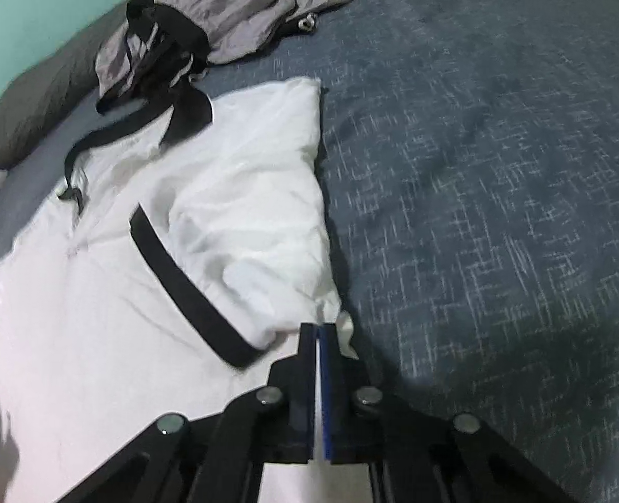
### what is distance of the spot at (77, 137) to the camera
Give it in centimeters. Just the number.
47.9

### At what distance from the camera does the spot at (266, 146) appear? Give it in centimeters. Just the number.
20.7

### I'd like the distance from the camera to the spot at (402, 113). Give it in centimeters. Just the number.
19.5

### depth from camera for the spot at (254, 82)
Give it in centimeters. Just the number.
30.1

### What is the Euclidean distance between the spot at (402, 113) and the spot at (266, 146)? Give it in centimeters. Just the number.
9.6

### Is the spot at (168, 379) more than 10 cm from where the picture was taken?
Yes

